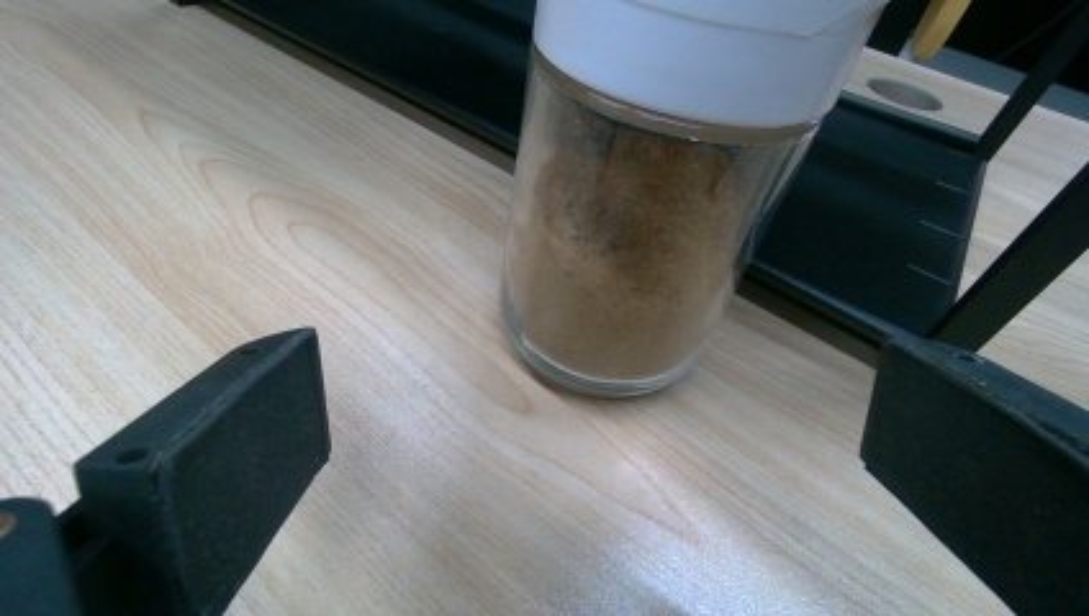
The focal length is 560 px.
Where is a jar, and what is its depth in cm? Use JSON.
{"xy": [656, 168], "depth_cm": 8.3}
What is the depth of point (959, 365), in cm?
6.4
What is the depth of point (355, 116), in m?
0.199
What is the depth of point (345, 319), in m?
0.129
